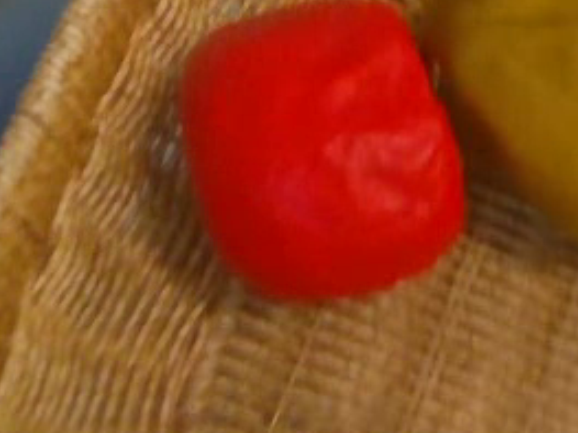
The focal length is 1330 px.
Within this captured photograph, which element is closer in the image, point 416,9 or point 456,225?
point 456,225

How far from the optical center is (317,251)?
302mm

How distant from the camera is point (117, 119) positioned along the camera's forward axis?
0.342 metres

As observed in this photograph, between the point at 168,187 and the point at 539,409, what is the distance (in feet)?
0.375

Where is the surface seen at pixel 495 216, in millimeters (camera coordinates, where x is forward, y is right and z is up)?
(362, 57, 0)

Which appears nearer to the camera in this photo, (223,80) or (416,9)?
(223,80)

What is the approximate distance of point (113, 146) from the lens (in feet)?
1.121

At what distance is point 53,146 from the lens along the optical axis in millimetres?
321

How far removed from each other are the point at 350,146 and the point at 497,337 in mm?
86

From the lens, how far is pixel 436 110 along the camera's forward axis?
305 mm

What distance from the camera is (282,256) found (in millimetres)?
303

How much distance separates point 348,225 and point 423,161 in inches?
0.89

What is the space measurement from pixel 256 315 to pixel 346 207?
71 millimetres

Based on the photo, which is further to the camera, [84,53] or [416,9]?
[416,9]

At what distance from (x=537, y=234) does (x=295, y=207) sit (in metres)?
0.092

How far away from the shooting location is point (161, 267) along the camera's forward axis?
35.4 centimetres

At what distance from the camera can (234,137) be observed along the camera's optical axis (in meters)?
0.298

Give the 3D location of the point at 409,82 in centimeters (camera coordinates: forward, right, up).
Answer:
(30.2, 2.7, 3.1)

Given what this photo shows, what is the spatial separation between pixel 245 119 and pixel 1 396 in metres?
0.088

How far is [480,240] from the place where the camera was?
361 millimetres

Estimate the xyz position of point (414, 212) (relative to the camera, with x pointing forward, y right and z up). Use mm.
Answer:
(304, 29, 1)
